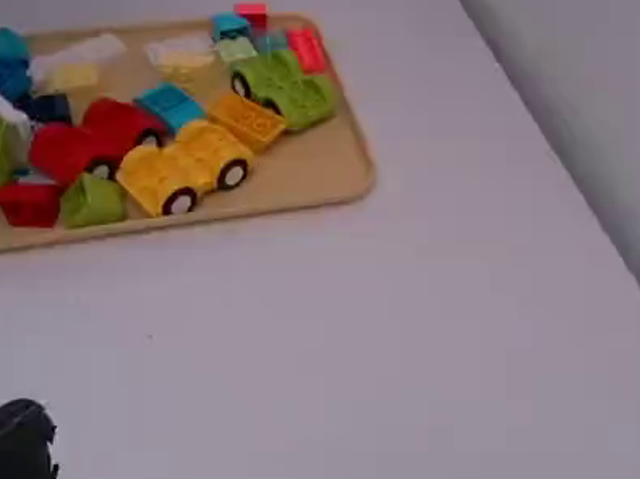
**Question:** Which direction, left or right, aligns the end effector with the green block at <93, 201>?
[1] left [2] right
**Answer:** 1

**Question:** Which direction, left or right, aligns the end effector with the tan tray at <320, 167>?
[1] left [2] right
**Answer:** 1

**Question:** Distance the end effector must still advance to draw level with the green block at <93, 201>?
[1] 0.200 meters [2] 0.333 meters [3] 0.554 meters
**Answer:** 2

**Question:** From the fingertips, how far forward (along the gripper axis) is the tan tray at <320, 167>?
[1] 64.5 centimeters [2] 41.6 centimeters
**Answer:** 2

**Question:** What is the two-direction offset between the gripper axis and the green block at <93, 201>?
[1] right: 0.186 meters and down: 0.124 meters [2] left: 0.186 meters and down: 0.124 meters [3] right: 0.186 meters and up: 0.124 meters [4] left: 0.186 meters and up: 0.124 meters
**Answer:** 2

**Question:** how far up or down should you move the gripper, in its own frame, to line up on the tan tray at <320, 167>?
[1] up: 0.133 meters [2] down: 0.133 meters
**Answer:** 2

